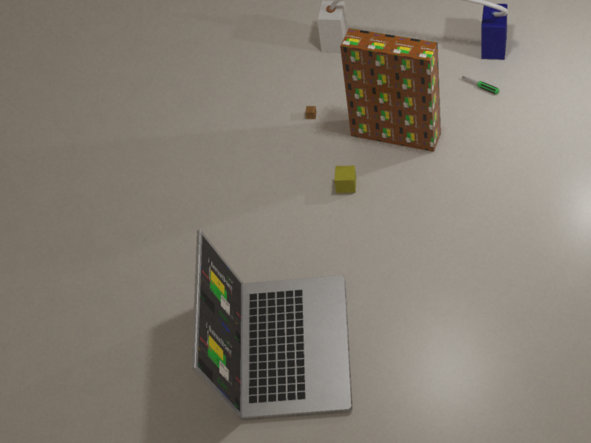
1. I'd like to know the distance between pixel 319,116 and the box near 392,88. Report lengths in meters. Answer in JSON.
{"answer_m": 0.28}
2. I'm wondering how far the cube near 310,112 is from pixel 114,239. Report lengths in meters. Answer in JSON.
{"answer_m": 0.55}
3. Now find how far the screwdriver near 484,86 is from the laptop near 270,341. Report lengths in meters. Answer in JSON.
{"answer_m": 0.83}
